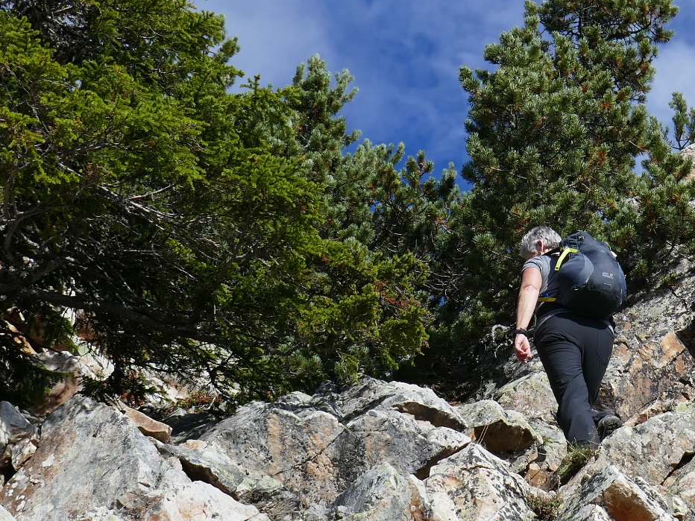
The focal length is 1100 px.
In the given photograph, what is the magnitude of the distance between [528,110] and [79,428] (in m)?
9.15

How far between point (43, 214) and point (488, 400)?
16.6 feet

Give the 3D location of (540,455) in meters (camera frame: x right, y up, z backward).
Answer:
(1.90, -1.93, -10.67)

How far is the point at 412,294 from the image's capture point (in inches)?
500

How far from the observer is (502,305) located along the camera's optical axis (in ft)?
53.0

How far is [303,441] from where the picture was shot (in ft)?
35.0

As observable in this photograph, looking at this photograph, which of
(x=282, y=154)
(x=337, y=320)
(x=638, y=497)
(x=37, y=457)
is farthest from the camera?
(x=282, y=154)

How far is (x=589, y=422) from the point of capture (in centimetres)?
1120

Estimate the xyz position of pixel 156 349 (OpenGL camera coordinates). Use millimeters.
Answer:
(-2159, -1037, -13387)

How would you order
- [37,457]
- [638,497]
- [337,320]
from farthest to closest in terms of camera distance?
[337,320]
[37,457]
[638,497]

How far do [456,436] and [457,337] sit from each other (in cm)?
586

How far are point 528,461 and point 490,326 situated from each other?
17.4ft

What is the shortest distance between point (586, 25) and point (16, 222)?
40.5 feet

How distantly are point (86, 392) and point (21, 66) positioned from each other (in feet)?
16.2

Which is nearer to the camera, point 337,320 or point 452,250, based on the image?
point 337,320

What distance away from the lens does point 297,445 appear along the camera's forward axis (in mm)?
10684

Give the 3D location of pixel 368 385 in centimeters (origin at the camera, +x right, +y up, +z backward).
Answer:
(26, -135, -1193)

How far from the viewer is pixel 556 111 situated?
1653cm

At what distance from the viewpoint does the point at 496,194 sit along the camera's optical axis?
52.6 ft

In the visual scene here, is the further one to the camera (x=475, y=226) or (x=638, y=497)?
(x=475, y=226)

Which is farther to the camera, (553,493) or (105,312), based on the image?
(105,312)

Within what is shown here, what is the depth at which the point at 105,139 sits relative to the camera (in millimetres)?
10456

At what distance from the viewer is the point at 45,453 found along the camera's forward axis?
392 inches
